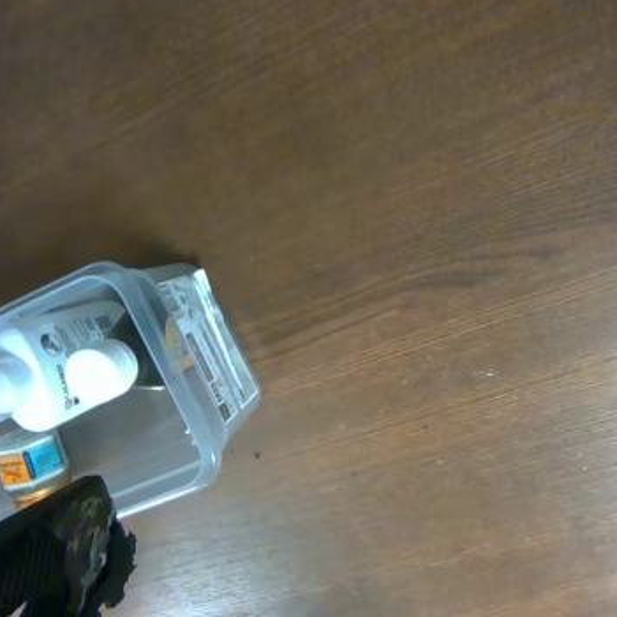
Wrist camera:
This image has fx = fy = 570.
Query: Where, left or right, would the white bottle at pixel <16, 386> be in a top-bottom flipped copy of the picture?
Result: left
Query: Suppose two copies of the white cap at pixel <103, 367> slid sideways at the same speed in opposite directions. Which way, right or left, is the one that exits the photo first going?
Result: left
